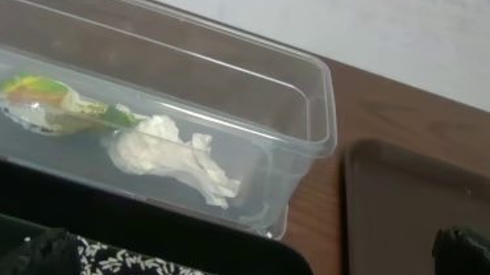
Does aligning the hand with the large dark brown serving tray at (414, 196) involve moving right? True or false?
true
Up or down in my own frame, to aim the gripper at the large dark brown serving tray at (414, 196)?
down
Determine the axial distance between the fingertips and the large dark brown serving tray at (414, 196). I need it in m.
0.267 metres
